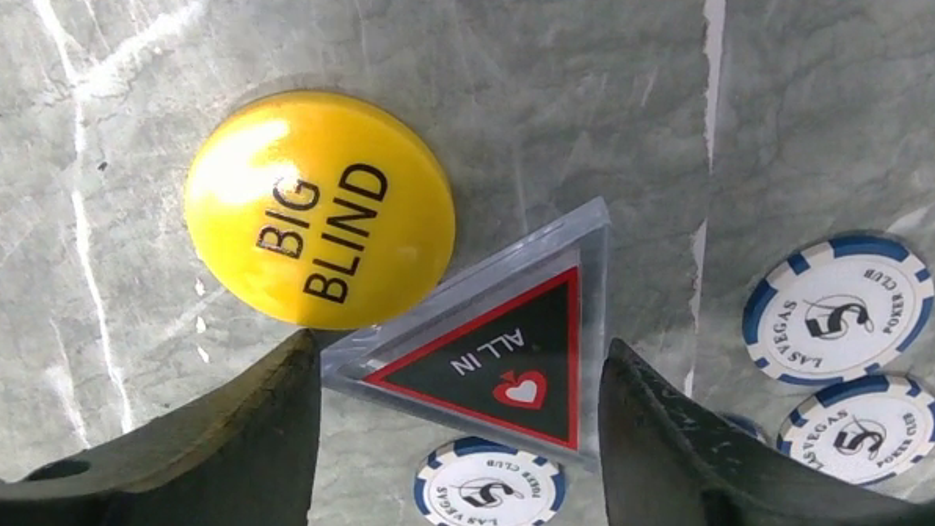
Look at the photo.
Please work out how wide the yellow disc at (319,209) is.
Options: 14.6 cm | 4.9 cm | 8.4 cm
Answer: 4.9 cm
How far is the yellow disc at (319,209) from where the picture was taken?
Options: 21.5 cm | 12.5 cm | 36.8 cm | 63.0 cm
Answer: 12.5 cm
